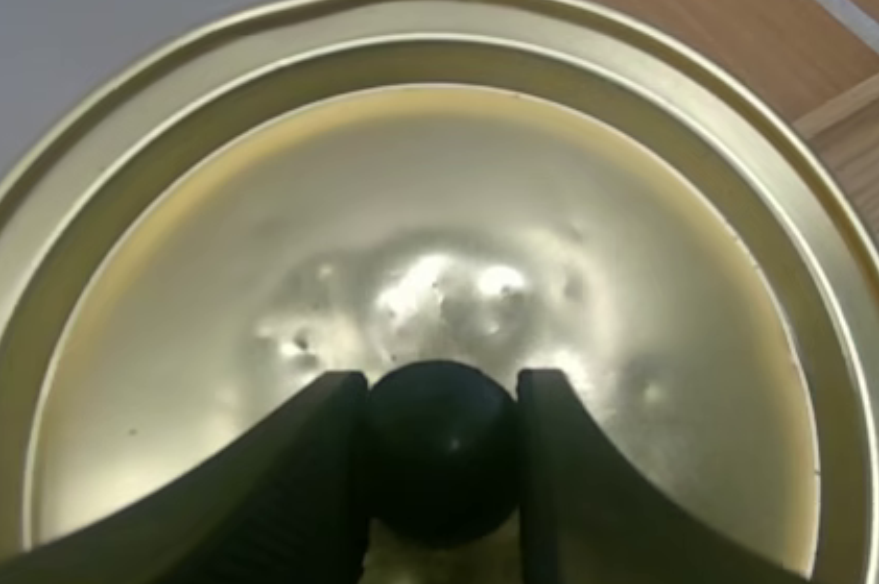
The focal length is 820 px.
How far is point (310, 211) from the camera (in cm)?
14.4
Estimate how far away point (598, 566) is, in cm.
6.4
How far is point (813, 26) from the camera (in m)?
0.34
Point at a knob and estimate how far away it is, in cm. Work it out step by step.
Pixel: (445, 457)
Endpoints: (443, 361), (443, 545)
Apparent size = 545 - 361 = 184 px
True size ≈ 2.5 cm
Distance = focal length · true size / apparent size = 820 · 2.5 / 184 = 11.1 cm
